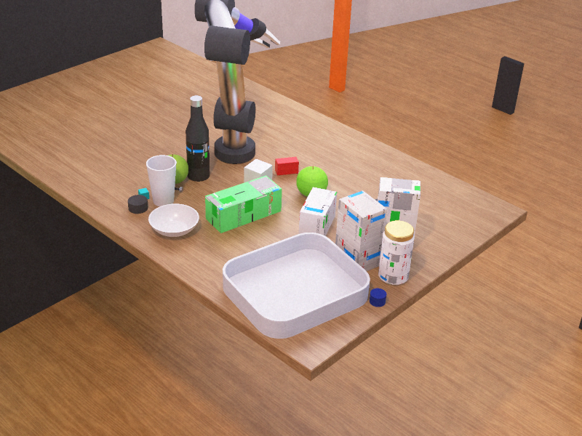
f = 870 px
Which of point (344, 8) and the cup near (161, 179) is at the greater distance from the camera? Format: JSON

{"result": "point (344, 8)"}

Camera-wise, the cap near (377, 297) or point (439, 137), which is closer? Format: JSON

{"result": "cap near (377, 297)"}

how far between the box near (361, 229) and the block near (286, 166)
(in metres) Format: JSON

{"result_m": 0.47}

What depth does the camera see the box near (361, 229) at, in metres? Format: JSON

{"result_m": 1.92}

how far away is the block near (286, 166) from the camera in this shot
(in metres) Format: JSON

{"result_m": 2.33}

